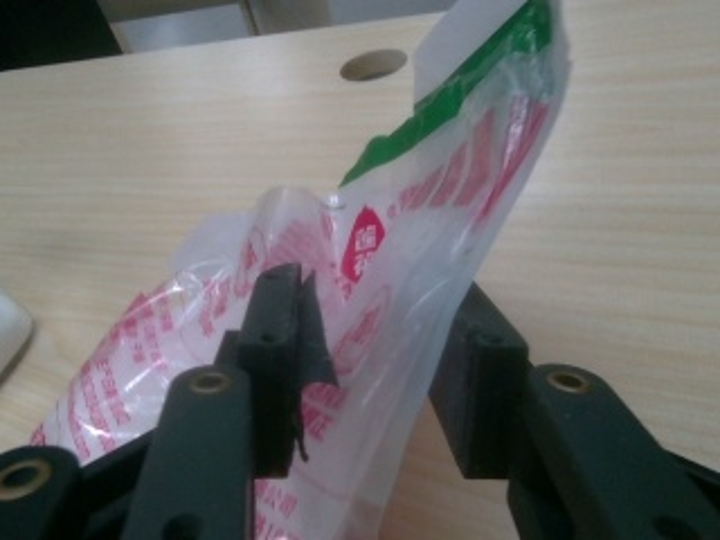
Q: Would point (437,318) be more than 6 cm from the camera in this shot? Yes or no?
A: Yes.
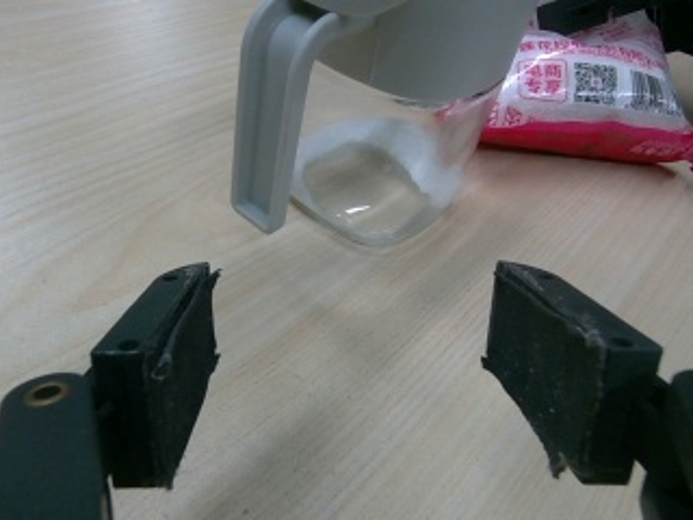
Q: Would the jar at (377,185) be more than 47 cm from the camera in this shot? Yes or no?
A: No.
